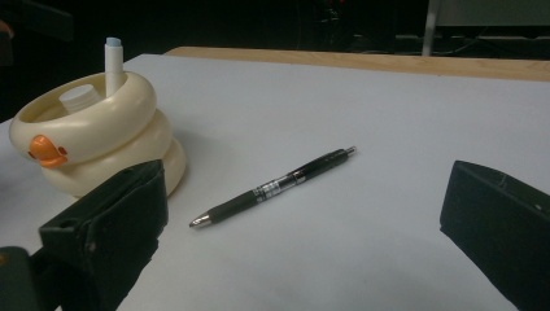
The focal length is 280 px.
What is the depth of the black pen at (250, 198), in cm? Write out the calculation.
Real size ≈ 15.1 cm
Endpoints: (190, 227), (356, 148)
Size in pixels = sqrt((356 - 190)^2 + (227 - 148)^2) = 184 px
Depth = focal length * real size / size in pixels = 280 * 15.1 / 184 = 23.0 cm
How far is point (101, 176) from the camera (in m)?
0.20
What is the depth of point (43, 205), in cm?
27.7
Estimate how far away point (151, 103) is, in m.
0.22
